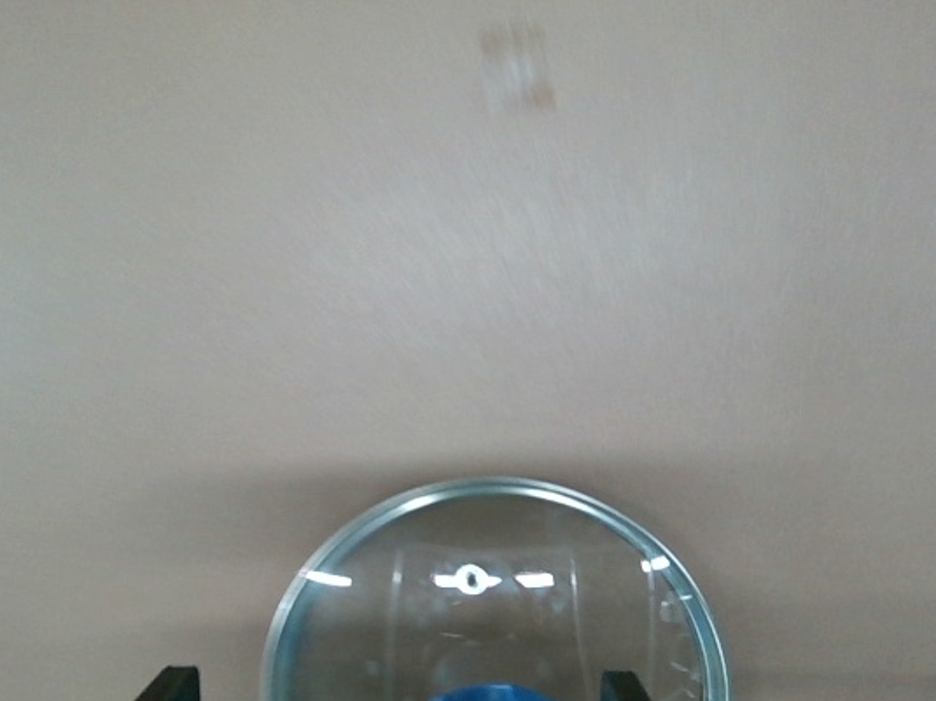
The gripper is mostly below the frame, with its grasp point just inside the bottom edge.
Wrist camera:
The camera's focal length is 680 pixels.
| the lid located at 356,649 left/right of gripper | Left |
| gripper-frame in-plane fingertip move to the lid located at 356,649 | Left: 23 mm and down: 28 mm |
